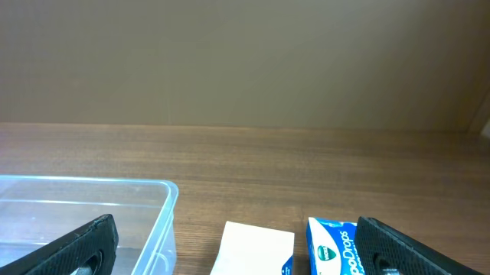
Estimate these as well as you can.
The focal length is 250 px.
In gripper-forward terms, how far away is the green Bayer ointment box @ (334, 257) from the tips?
Approximately 11 cm.
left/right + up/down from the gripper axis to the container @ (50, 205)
It's 24 cm to the left and 13 cm down in the gripper's frame.
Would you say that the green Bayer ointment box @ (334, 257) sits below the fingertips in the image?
Yes.
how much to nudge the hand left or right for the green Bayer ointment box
About 9 cm to the right, I think.
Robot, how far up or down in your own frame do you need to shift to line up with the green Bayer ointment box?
It's 15 cm down.
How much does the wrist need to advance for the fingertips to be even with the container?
The container is 17 cm ahead.
